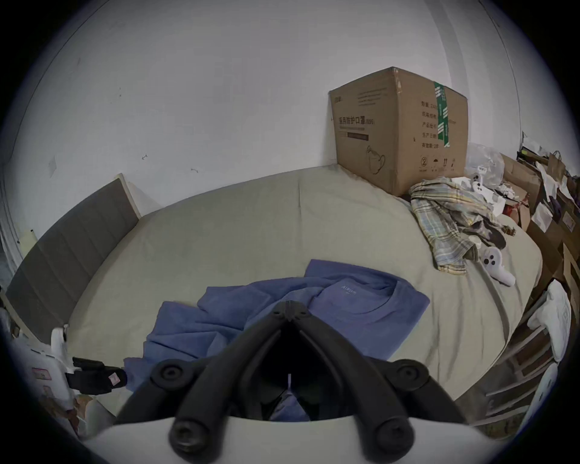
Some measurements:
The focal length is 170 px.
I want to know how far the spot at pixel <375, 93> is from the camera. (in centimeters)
about 46 centimeters
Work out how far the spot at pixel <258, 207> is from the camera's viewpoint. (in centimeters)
about 65 centimeters
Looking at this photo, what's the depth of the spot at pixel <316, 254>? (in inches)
about 15 inches
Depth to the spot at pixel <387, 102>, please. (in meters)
about 0.43 meters
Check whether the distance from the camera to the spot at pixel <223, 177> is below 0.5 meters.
no
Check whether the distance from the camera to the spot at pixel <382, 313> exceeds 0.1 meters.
yes
